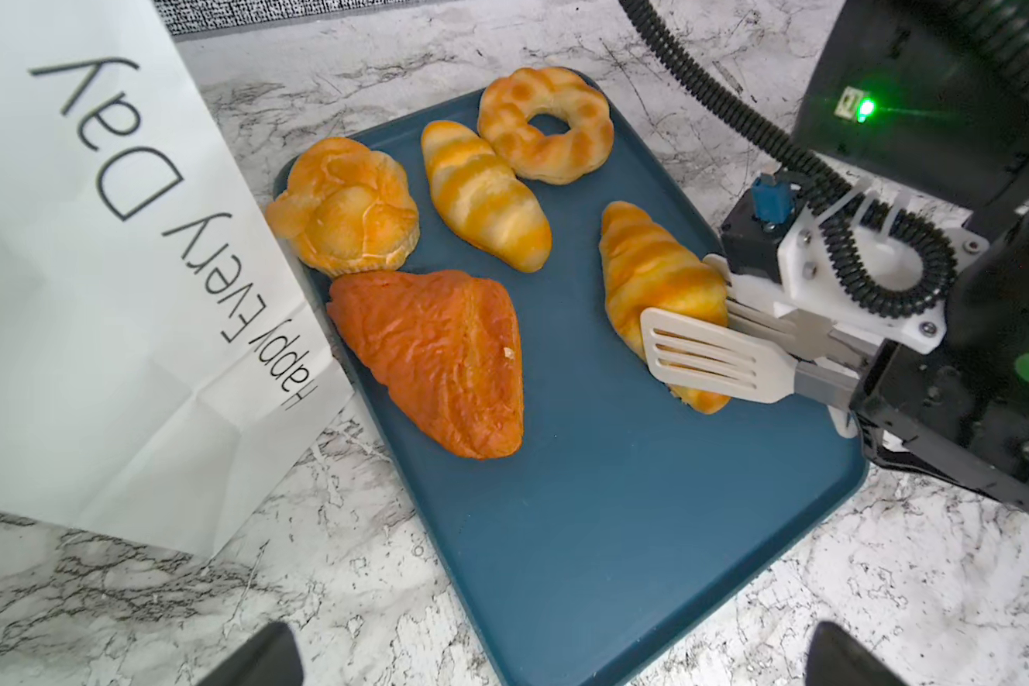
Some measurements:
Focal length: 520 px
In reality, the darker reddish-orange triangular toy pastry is nine centimetres wide.
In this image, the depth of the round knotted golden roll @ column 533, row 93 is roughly forty centimetres.
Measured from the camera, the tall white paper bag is fourteen centimetres away.
